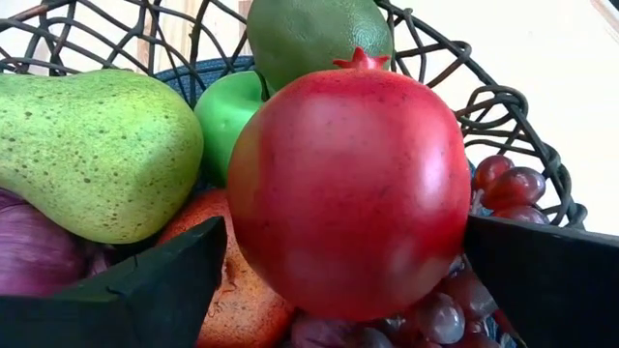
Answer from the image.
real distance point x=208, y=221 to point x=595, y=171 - 29.9 centimeters.
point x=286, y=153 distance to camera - 8.1 centimeters.
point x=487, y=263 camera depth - 8.8 centimeters.
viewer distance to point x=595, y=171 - 24.8 centimeters.
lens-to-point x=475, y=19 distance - 32.5 centimeters.
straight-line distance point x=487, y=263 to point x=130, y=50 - 34.4 centimeters.
